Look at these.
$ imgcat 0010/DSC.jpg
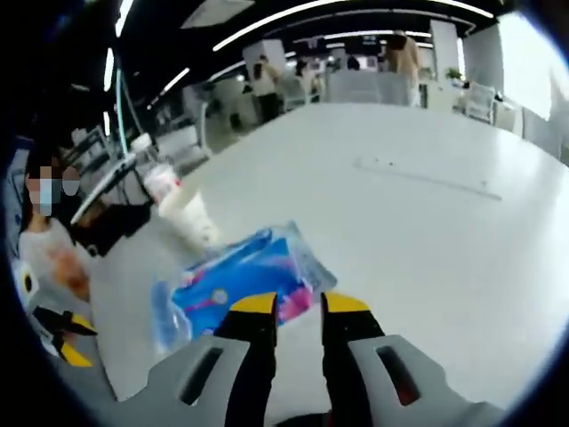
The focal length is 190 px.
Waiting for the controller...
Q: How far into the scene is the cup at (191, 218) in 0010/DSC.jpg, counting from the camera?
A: 20.1 centimetres
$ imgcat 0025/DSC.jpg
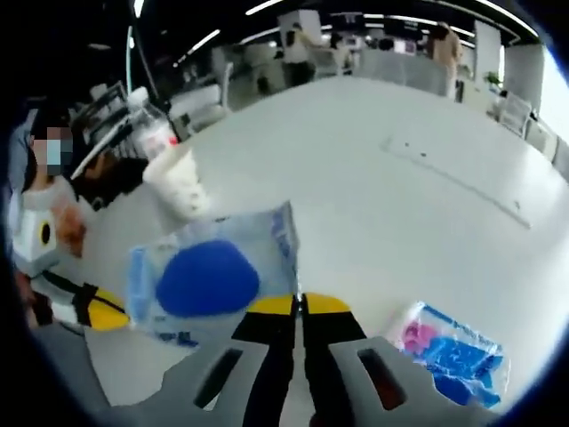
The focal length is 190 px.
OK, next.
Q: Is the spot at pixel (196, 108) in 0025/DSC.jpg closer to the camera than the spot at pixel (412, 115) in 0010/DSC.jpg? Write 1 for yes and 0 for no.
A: 0
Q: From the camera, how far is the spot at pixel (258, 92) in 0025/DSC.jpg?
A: 319.5 centimetres
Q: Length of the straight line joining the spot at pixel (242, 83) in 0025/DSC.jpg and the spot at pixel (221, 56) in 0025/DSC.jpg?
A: 78.7 centimetres
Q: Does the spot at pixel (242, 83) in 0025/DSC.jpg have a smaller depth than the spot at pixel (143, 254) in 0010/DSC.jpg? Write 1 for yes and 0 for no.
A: 0
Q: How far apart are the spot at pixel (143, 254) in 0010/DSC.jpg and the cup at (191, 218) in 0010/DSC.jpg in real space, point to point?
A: 19.2 centimetres
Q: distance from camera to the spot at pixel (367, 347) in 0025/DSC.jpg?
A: 5.0 centimetres
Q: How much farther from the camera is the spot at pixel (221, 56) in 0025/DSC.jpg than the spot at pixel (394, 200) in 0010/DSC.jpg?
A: 241.8 centimetres
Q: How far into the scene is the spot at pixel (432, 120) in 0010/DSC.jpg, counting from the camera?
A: 45.8 centimetres
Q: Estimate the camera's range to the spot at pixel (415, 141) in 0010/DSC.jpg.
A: 35.6 centimetres
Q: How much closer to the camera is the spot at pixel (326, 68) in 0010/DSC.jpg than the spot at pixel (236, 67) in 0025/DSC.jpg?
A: 42.3 centimetres
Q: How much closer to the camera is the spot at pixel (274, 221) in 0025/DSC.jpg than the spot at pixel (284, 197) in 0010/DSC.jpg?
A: 11.9 centimetres
